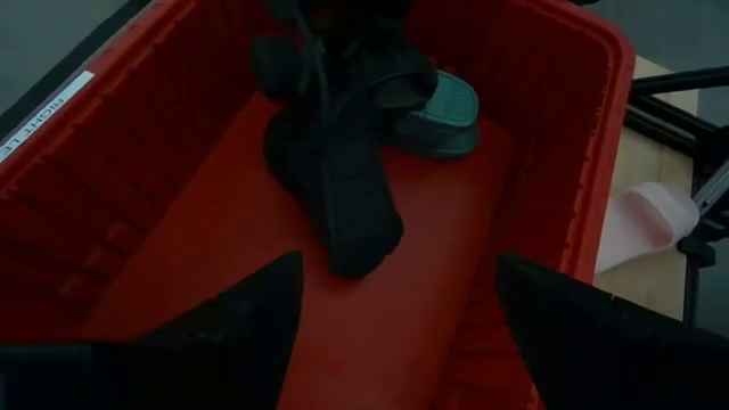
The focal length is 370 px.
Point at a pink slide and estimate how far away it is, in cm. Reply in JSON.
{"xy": [652, 215], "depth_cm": 52.1}
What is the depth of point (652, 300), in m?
0.534
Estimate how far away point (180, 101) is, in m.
0.392
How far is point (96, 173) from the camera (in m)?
0.328
